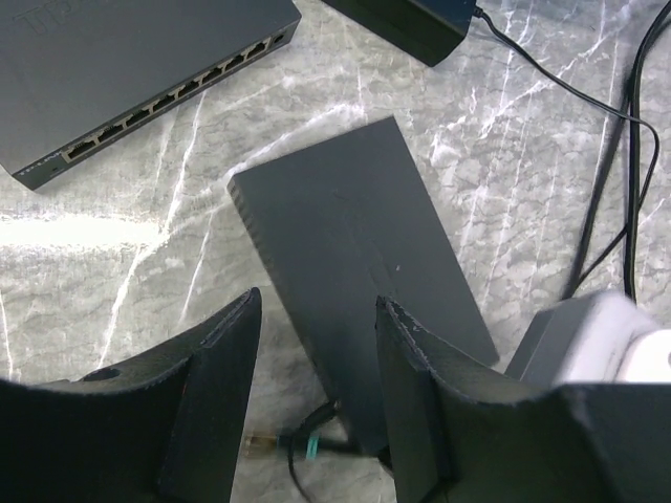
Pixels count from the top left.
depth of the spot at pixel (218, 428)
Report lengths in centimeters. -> 9.7
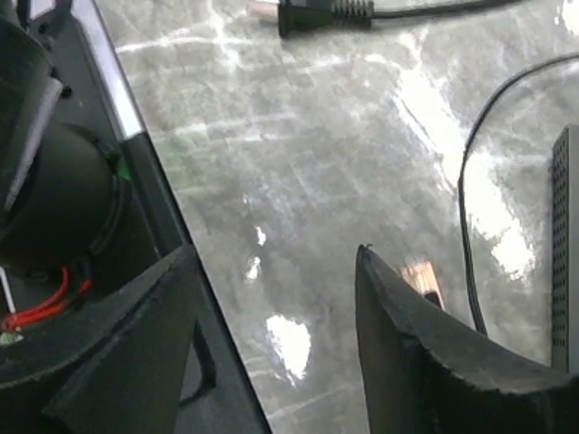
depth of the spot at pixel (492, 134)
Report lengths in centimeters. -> 23.0
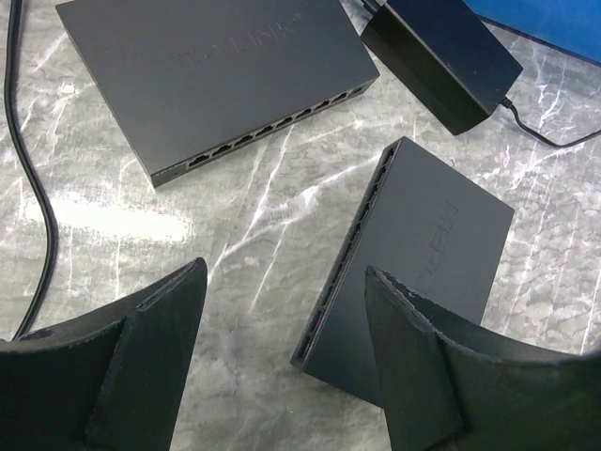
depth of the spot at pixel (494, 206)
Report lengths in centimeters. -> 25.2
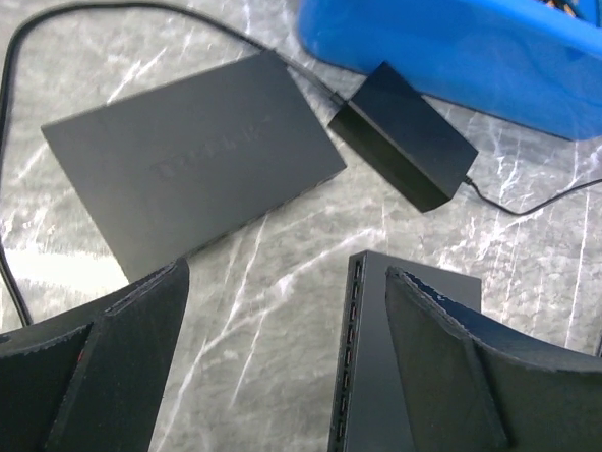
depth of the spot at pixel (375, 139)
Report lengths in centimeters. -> 29.0
